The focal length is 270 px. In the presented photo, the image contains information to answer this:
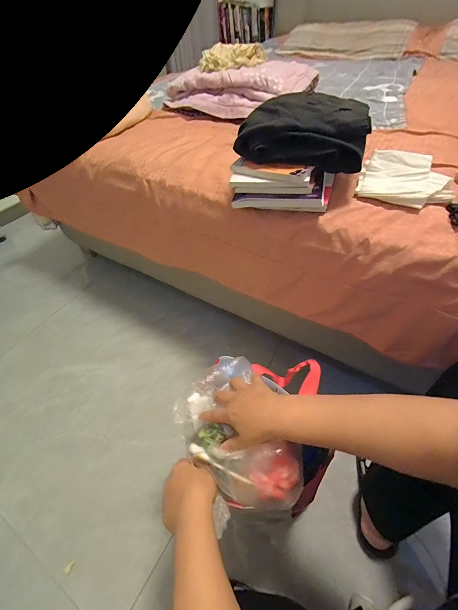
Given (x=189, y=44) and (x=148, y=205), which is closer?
(x=148, y=205)

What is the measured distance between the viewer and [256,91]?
82.4 cm

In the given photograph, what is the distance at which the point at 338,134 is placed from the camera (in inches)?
17.57

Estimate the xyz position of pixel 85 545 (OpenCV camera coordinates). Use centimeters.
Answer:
(-31.4, 52.7, 59.1)

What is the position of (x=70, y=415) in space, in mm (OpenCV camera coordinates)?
(-456, 318, 778)

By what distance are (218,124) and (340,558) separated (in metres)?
1.176

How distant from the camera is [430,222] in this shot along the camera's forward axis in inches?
17.78

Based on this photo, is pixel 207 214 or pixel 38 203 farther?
pixel 38 203

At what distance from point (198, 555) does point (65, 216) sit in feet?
3.355

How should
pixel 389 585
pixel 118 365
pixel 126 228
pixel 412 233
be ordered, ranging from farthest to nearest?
1. pixel 118 365
2. pixel 126 228
3. pixel 389 585
4. pixel 412 233

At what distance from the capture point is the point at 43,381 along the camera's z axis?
84.6cm

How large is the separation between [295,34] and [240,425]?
2728 millimetres

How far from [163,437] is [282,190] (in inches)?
26.44

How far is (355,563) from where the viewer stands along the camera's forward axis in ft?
1.844

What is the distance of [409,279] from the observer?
1.515 ft

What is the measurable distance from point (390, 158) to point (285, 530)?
80.2 centimetres

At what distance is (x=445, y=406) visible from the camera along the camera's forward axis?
0.277 m

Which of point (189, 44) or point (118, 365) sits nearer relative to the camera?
point (118, 365)

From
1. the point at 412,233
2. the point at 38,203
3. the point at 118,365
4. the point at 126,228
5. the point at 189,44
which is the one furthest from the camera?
the point at 189,44

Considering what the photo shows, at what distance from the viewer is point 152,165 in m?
0.665

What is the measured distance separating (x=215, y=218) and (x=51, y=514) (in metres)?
0.781

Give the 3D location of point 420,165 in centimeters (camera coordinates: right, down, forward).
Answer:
(35.3, -25.8, 49.7)

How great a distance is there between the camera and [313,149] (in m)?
0.472
